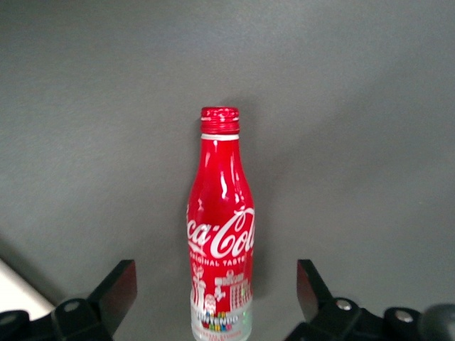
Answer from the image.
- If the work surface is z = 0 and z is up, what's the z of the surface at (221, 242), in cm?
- roughly 5.2cm
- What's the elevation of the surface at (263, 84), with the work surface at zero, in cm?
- roughly 0.0cm
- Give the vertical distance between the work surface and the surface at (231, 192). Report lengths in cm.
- roughly 4.5cm
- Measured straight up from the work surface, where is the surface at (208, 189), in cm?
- roughly 4.3cm
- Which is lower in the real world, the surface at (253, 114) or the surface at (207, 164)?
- the surface at (253, 114)
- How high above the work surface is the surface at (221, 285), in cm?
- roughly 5.0cm
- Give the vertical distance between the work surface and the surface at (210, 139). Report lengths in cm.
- roughly 3.5cm
